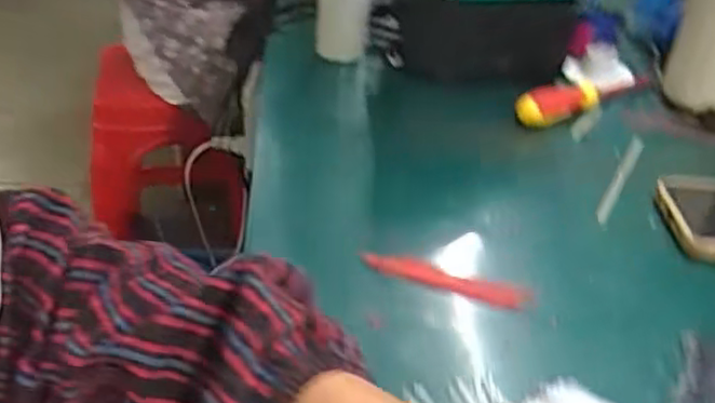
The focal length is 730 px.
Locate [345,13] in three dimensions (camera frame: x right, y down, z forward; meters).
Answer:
(-0.012, -0.167, 0.661)

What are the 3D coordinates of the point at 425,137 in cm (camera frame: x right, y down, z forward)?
(6.0, -5.6, 66.0)

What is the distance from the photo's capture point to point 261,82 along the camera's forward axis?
2.375ft

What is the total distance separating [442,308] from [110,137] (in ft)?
3.333

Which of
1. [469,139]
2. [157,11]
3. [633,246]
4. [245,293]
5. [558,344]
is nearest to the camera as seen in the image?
[245,293]

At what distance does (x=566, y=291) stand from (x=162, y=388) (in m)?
0.257

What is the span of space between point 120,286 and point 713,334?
1.058 feet

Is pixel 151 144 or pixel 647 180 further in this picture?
pixel 151 144

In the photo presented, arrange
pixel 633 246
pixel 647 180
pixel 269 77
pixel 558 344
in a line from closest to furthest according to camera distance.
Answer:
1. pixel 558 344
2. pixel 633 246
3. pixel 647 180
4. pixel 269 77

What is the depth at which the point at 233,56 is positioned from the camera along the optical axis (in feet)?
3.776

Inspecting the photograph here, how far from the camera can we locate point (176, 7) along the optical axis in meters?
1.175

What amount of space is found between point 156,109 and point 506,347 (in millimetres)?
985

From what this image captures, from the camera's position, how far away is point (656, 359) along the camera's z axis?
1.287 ft

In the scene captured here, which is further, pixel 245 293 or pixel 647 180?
pixel 647 180

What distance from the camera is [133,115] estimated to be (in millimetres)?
1268

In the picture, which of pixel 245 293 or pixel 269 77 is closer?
pixel 245 293

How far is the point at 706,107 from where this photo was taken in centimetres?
62.8

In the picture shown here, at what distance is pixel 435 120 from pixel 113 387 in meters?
0.446

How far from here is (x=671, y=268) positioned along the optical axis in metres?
0.464

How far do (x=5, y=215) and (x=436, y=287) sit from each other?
0.241 meters

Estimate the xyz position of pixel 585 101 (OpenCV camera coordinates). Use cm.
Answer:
(19.1, -8.4, 62.8)

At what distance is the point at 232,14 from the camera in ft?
3.935

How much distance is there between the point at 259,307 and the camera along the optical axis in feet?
0.804
